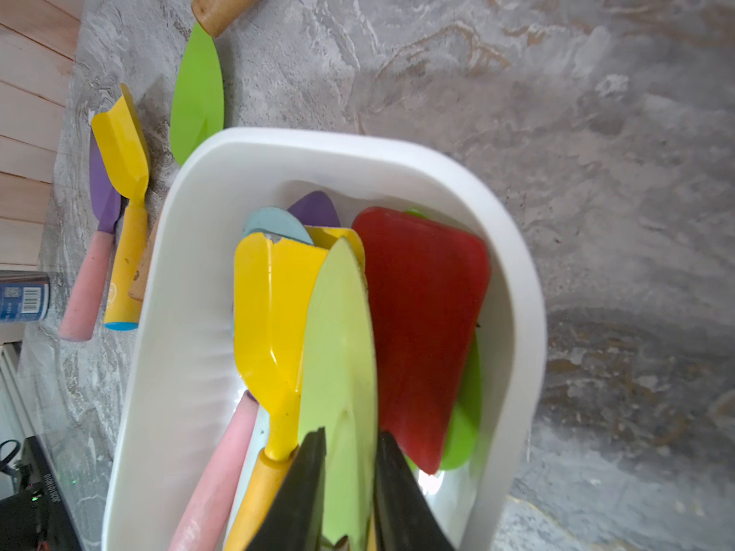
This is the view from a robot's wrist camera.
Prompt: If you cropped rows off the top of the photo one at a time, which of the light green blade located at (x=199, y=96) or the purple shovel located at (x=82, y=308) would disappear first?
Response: the light green blade

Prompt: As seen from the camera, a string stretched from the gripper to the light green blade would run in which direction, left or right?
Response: left

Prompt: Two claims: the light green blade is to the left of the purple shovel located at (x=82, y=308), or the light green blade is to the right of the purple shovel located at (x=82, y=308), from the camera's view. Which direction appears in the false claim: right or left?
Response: left

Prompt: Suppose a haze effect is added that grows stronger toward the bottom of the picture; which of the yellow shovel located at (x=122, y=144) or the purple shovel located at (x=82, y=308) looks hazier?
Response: the purple shovel

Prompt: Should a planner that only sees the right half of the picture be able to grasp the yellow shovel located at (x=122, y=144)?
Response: no

